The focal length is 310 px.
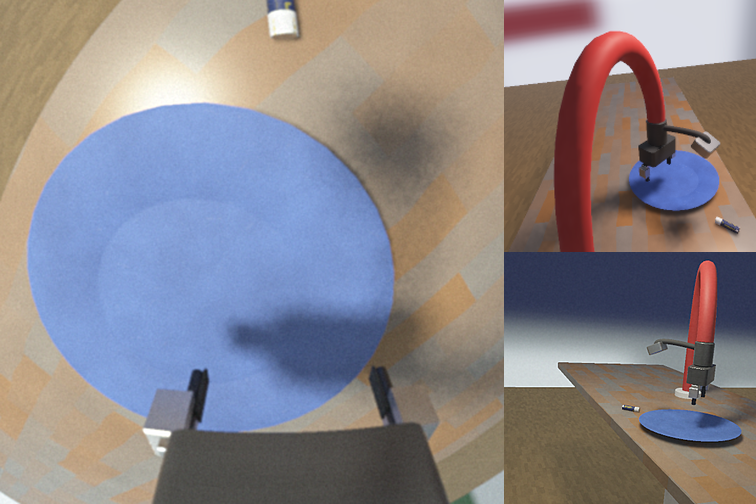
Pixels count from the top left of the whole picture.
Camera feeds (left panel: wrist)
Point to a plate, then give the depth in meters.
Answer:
(211, 263), 0.188 meters

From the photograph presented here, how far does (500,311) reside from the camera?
0.207 metres

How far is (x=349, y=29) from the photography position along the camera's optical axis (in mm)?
136

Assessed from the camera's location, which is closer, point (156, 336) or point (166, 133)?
point (166, 133)

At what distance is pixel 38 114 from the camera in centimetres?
95.8

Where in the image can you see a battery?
(280,6)

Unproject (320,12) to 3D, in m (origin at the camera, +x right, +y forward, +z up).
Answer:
(0.035, 0.133, 0.130)

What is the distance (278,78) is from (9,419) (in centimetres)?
48.2

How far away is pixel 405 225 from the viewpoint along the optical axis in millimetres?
180

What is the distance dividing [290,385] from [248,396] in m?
0.036

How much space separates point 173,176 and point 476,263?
8.44 inches

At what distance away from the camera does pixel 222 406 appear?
232 mm

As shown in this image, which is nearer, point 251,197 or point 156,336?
point 251,197

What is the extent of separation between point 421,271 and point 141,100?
20.6 cm

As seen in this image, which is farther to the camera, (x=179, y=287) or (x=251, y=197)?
(x=179, y=287)

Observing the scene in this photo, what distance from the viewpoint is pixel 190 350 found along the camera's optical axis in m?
0.216

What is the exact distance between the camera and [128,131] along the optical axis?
0.483ft

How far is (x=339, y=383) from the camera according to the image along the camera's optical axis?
0.214m

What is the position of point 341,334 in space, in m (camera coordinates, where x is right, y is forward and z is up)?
(0.060, 0.200, -0.055)
